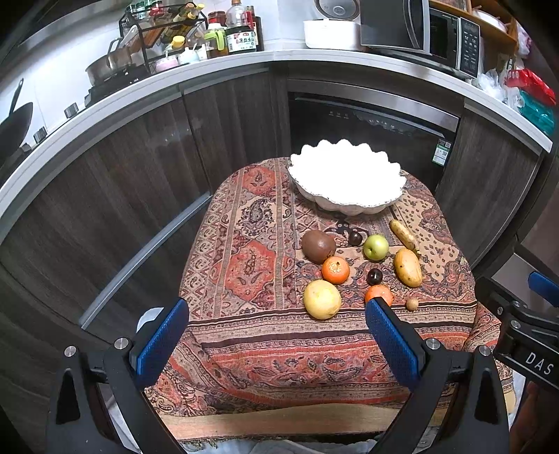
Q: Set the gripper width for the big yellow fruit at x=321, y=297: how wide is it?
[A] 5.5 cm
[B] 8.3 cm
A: A
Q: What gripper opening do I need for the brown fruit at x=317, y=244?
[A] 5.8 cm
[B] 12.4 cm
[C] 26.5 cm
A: A
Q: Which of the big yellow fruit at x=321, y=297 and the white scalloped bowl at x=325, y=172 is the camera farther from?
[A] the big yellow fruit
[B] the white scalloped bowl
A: B
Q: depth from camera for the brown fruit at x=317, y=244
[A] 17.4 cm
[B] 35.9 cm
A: B
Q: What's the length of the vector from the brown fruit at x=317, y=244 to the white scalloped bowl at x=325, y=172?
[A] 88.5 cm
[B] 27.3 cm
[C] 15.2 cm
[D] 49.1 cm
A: B
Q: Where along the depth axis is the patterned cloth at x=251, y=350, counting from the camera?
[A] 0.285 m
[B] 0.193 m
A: A
